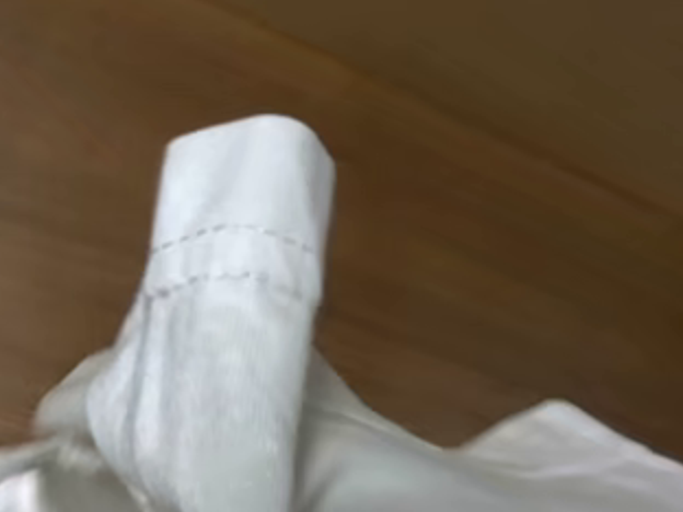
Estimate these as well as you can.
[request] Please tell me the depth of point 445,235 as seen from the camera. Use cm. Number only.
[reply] 60.0
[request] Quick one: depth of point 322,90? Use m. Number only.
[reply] 0.598
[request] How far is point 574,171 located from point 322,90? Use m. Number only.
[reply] 0.255
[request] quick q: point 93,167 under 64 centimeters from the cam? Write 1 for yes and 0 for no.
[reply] 1
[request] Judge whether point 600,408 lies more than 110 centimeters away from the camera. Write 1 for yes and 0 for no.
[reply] 0
